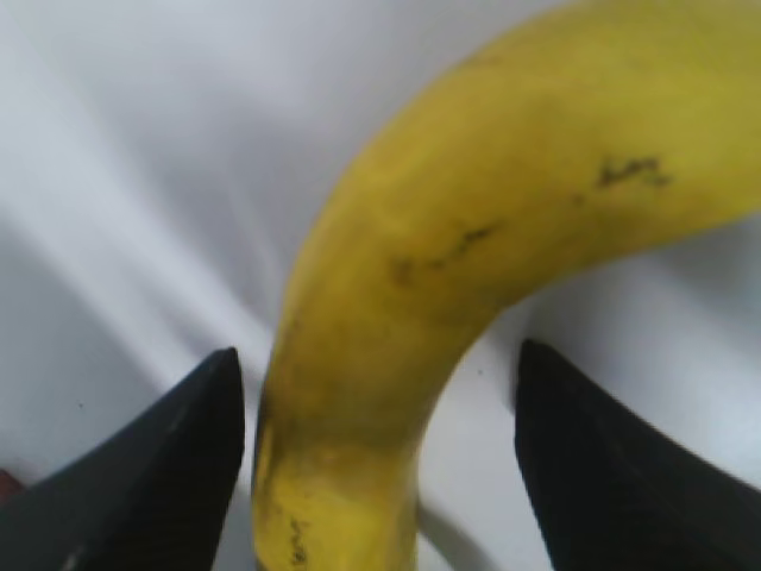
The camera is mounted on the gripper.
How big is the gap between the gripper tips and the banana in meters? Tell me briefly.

The gap from the gripper tips to the banana is around 0.067 meters.

